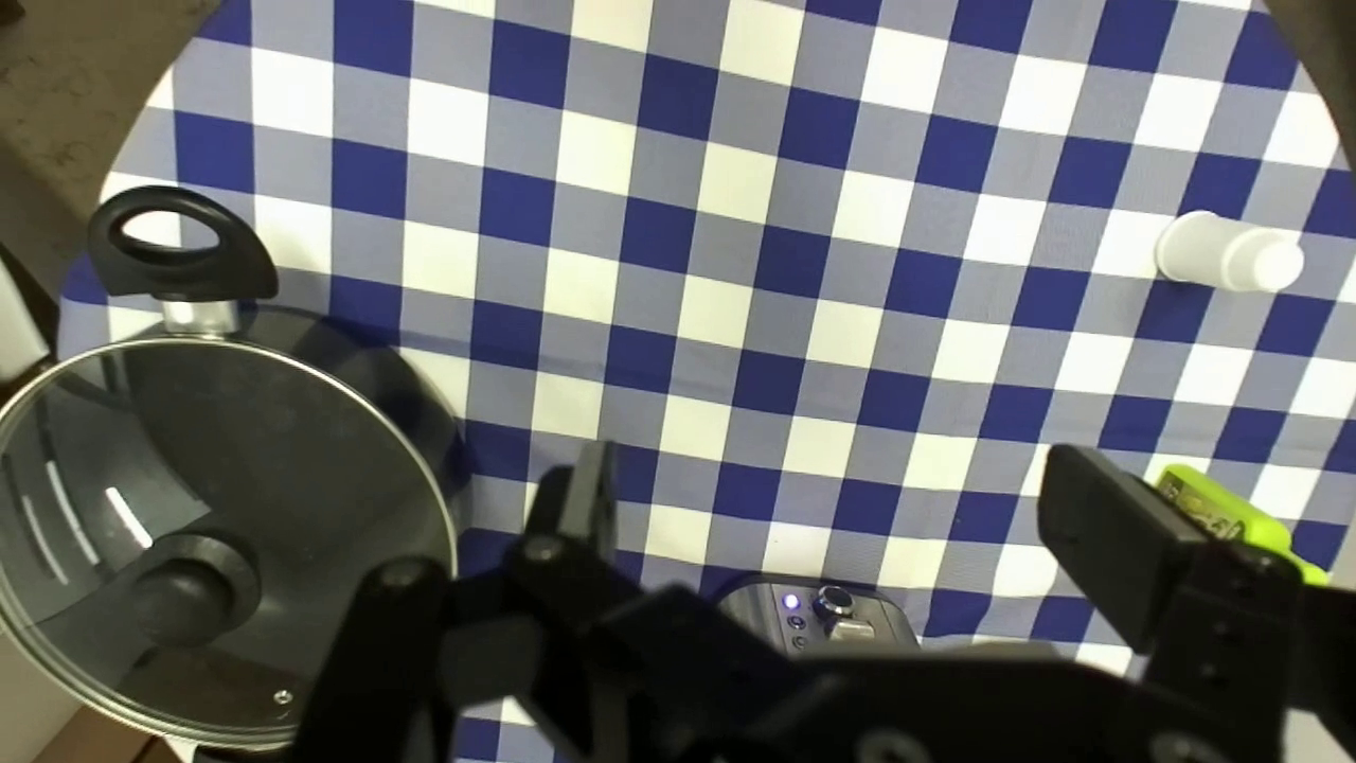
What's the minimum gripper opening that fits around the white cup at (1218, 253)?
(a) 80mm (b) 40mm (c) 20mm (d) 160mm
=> (b) 40mm
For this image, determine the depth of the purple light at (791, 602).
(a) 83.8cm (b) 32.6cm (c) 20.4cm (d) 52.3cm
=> (d) 52.3cm
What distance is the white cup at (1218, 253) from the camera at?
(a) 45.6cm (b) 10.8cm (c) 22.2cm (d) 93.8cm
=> (a) 45.6cm
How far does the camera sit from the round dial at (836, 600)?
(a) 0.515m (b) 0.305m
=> (a) 0.515m
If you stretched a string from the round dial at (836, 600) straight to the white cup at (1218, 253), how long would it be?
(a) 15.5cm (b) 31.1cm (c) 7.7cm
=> (b) 31.1cm
